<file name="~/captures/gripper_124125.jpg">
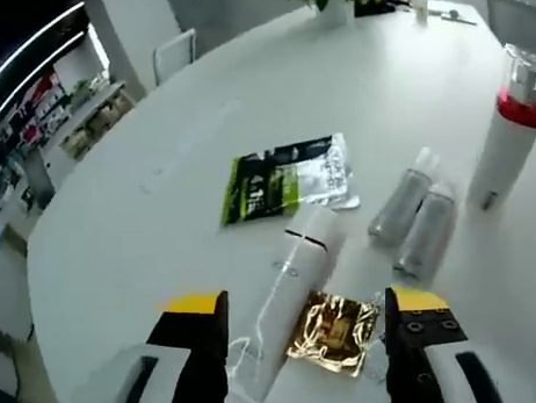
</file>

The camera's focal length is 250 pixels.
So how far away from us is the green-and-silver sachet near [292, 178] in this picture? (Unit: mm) 291 mm.
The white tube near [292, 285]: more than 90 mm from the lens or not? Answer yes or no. Yes.
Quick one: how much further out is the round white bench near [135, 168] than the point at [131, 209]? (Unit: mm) 84 mm.
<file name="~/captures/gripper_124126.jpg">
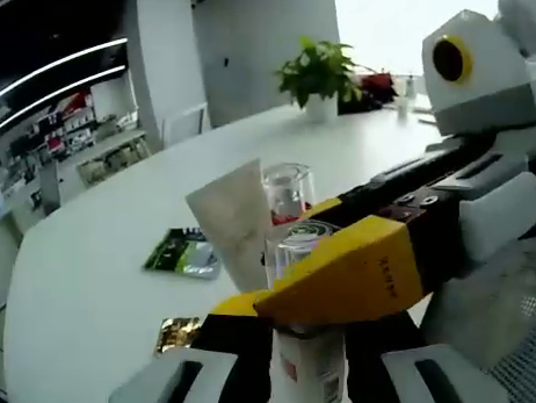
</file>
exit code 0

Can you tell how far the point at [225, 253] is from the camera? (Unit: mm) 160 mm.
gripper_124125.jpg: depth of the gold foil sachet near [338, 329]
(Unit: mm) 174 mm.
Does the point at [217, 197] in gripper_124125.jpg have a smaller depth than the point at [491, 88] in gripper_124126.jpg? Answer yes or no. No.
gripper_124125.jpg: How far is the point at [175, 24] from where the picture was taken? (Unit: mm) 1937 mm.
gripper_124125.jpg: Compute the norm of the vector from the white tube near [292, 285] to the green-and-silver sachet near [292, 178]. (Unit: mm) 138 mm.
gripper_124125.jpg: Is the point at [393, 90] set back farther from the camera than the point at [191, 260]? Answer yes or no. Yes.
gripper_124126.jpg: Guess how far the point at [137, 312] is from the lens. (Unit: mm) 295 mm.
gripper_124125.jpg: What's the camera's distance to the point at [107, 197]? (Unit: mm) 436 mm.
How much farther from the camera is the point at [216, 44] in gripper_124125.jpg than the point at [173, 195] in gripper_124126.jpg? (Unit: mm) 1819 mm.
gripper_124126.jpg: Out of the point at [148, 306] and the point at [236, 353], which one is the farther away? The point at [148, 306].
